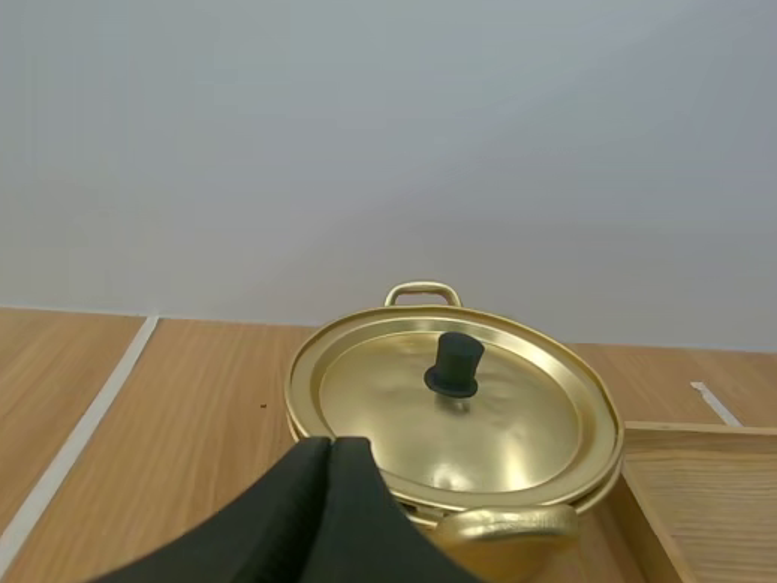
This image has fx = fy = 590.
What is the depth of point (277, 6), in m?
0.388
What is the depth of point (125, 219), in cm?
44.9
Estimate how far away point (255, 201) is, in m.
0.448
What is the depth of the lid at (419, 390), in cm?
30.4
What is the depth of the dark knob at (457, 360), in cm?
29.5
